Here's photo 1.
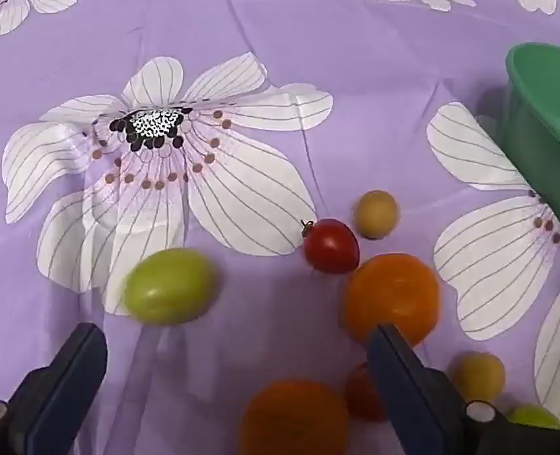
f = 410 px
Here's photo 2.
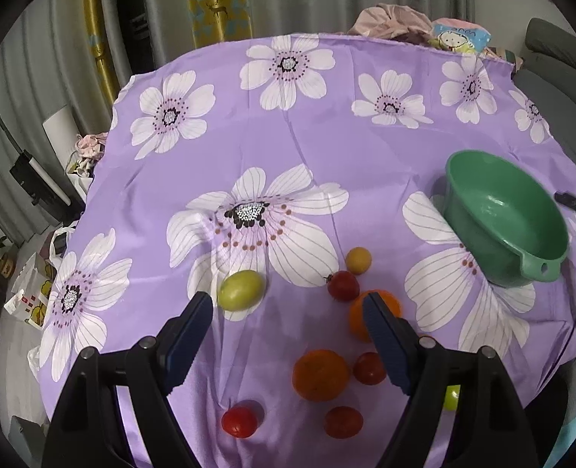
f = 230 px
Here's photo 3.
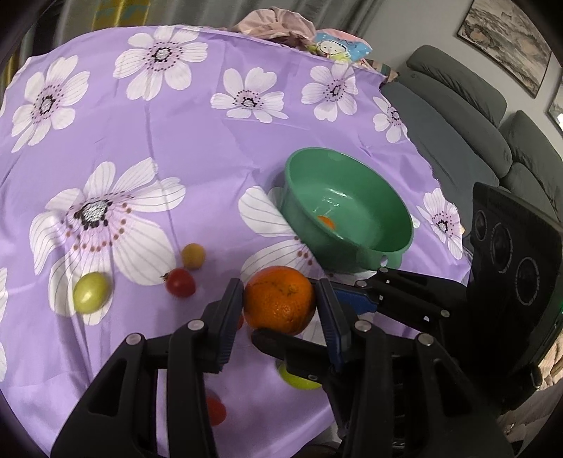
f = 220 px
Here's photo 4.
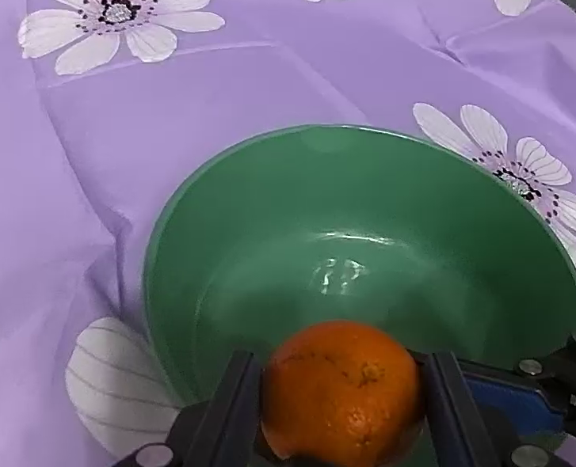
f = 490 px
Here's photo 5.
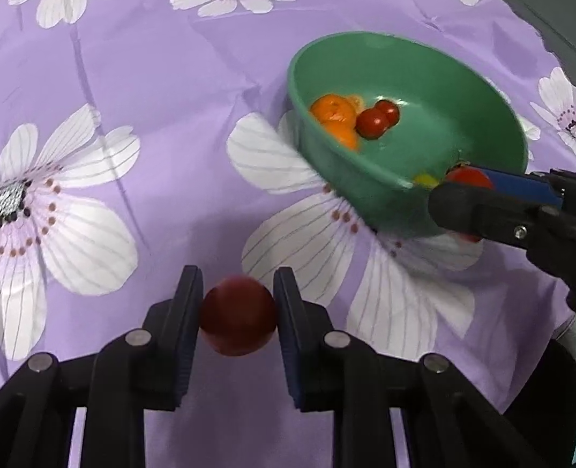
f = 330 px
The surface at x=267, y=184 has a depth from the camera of 235 millimeters.
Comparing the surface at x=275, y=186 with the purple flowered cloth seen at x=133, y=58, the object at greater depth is the purple flowered cloth seen at x=133, y=58.
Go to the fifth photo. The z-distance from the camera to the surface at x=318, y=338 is 85 millimeters.
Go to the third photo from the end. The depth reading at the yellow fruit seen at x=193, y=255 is 209 millimeters.
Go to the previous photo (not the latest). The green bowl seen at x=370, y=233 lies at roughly 305 millimeters from the camera.
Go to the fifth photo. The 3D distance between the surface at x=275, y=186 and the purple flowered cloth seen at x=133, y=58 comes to 272 millimeters.
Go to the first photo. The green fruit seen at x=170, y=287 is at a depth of 179 millimeters.
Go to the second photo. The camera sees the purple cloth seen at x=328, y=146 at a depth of 406 millimeters.
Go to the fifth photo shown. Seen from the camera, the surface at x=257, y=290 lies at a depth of 111 millimeters.
